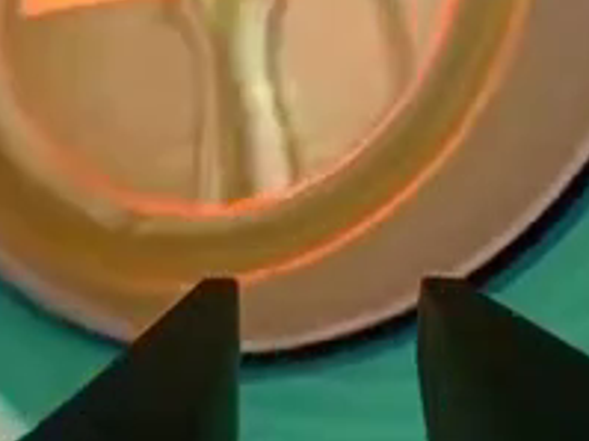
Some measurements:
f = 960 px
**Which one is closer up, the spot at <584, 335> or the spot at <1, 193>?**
the spot at <584, 335>

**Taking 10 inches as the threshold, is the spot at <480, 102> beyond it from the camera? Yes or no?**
no

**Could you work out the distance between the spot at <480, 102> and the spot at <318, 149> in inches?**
1.4 inches

